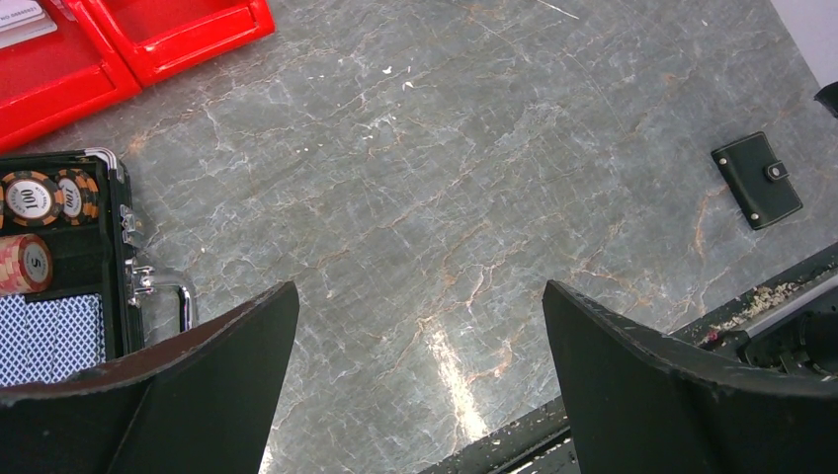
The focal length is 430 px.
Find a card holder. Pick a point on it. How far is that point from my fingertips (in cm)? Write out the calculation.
Where the fingertips would meet: at (420, 291), depth ≈ 14.9 cm
Card holder: at (755, 173), depth ≈ 50.0 cm
Ahead = object depth − fingertip depth = 50.0 − 14.9 = 35.1 cm
Right of the fingertips ≈ 39.1 cm
Down from the fingertips ≈ -9.6 cm
Distance = √(ahead² + right² + down²) = √(35.1² + 39.1² + (-9.6)²) = 53.4 cm
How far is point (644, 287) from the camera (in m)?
0.439
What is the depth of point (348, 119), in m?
0.400
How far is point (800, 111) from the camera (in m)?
0.572
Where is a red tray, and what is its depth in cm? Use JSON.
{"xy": [167, 34], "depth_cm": 33.3}
